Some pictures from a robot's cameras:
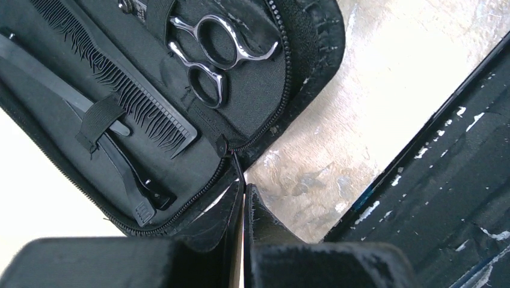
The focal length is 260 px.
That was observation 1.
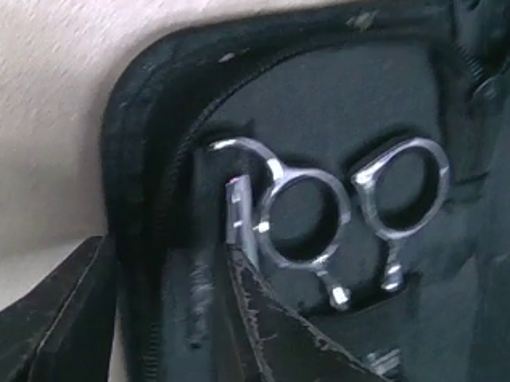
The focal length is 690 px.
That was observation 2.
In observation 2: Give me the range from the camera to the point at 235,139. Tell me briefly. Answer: Close to 157 millimetres.
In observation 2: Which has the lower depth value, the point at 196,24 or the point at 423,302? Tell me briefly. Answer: The point at 196,24 is in front.
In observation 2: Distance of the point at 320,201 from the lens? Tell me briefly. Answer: 176 millimetres or so.
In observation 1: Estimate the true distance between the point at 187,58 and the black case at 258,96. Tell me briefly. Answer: ~45 millimetres
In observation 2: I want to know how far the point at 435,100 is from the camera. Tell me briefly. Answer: That's 181 millimetres.
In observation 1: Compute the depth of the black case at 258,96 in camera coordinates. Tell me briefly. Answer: I'd estimate 136 millimetres.
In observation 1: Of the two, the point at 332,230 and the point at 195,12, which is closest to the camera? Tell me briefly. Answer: That would be the point at 195,12.
